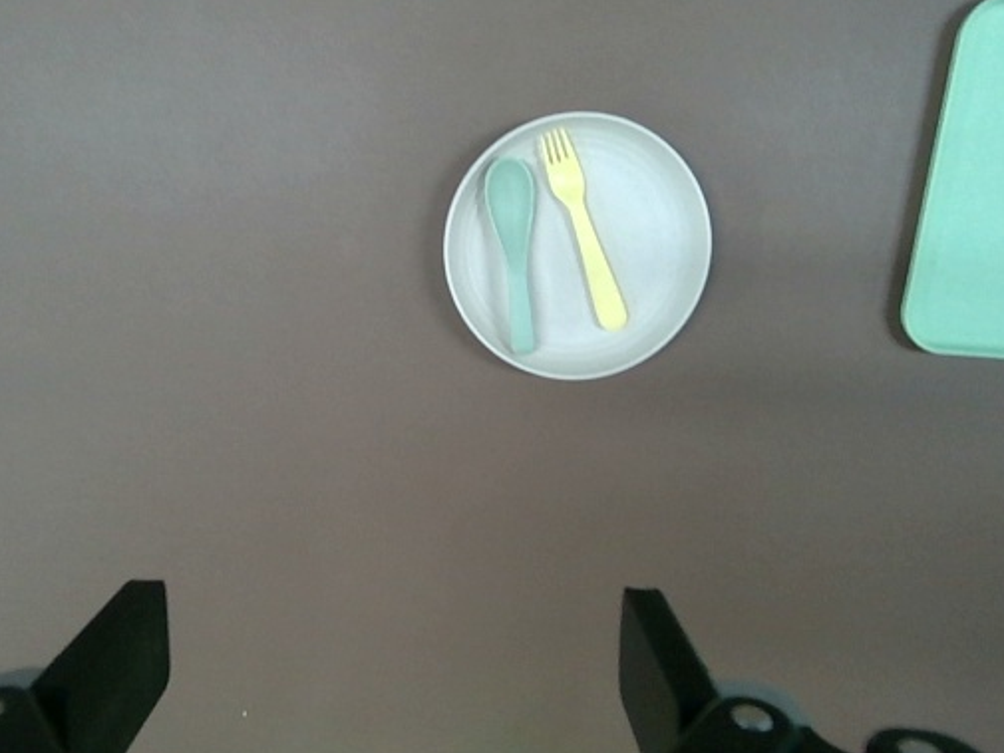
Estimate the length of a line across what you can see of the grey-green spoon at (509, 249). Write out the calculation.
True size ≈ 13.8 cm
Opposite edges: (509, 159), (511, 350)
Size in pixels = √((511 - 509)² + (350 - 159)²) = 191 px
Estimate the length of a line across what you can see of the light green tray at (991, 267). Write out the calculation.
True size ≈ 25.9 cm
Opposite edges: (988, 0), (988, 356)
Size in pixels = 356 - 0 = 356 px
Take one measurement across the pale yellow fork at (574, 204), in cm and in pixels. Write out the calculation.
True size ≈ 15.2 cm
Opposite edges: (550, 131), (616, 329)
Size in pixels = √((616 - 550)² + (329 - 131)²) = 209 px
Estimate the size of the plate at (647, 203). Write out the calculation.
True size ≈ 19.4 cm
Opposite edges: (577, 112), (577, 378)
Size in pixels = 378 - 112 = 266 px
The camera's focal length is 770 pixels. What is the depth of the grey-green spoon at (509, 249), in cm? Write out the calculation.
Distance from the camera = focal length × true size / size in pixels = 770 × 13.8 / 191 = 55.6 cm
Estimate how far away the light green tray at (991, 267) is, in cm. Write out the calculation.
Distance from the camera = focal length × true size / size in pixels = 770 × 25.9 / 356 = 56.0 cm
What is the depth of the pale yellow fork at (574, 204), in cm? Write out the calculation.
Distance from the camera = focal length × true size / size in pixels = 770 × 15.2 / 209 = 56.0 cm
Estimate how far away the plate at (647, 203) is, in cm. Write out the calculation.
Distance from the camera = focal length × true size / size in pixels = 770 × 19.4 / 266 = 56.2 cm
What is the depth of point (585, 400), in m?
0.60
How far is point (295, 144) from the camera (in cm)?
55.8
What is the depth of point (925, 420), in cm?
59.4
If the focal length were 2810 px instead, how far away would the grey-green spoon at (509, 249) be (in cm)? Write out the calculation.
Distance from the camera = focal length × true size / size in pixels = 2810 × 13.8 / 191 = 203.0 cm
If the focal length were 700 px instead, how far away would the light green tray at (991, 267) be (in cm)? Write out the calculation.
Distance from the camera = focal length × true size / size in pixels = 700 × 25.9 / 356 = 50.9 cm
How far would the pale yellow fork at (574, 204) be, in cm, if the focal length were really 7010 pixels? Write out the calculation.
Distance from the camera = focal length × true size / size in pixels = 7010 × 15.2 / 209 = 509.8 cm
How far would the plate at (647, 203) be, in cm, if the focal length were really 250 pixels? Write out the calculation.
Distance from the camera = focal length × true size / size in pixels = 250 × 19.4 / 266 = 18.2 cm
